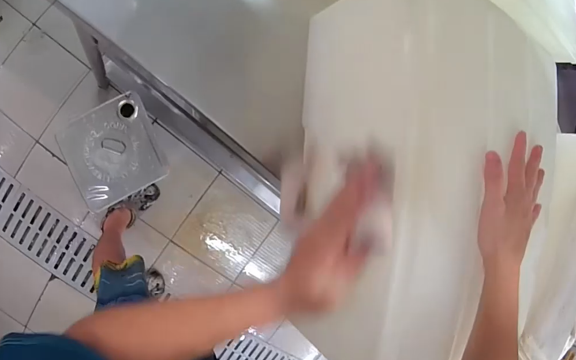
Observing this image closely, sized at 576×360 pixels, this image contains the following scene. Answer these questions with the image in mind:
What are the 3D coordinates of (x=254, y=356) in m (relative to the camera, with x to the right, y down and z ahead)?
(-0.149, 0.762, 1.409)

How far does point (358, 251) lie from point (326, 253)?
29 mm

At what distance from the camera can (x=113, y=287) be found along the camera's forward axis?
0.622 meters

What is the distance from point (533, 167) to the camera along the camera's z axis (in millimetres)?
356

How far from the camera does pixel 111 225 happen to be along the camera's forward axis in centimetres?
101.4

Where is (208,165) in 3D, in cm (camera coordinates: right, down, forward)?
(-28.3, -5.6, 126.1)

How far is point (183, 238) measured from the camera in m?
1.226

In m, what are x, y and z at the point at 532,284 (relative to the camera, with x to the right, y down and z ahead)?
(0.363, 0.141, 0.418)

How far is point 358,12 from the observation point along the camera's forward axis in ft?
1.174

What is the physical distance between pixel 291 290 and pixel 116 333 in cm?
17.1

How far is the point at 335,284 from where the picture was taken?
1.009 ft

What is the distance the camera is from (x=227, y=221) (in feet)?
4.289

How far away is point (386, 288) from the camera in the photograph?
29.2 cm

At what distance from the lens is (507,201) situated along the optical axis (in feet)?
1.034

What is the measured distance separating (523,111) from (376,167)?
0.229 m

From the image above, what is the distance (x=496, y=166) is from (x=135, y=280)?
64.2 centimetres
